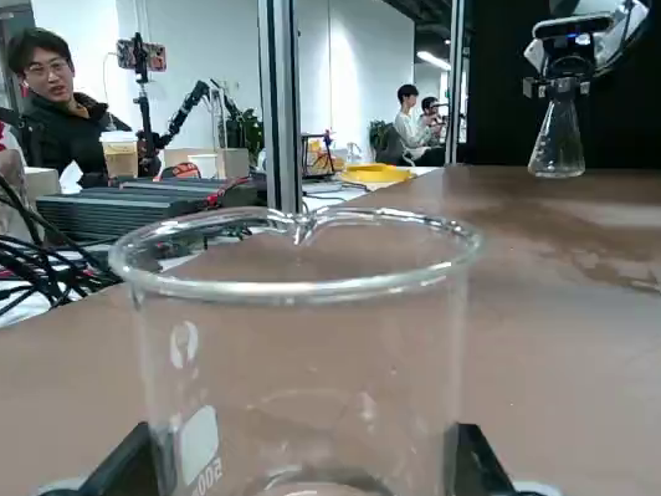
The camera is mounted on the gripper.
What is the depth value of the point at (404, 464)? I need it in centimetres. 13.9 cm
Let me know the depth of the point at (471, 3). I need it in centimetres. 160.0 cm
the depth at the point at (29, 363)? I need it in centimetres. 31.5 cm
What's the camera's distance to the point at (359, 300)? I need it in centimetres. 11.9 cm
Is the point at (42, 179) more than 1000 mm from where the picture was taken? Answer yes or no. No
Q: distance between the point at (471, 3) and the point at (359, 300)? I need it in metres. 1.749 m
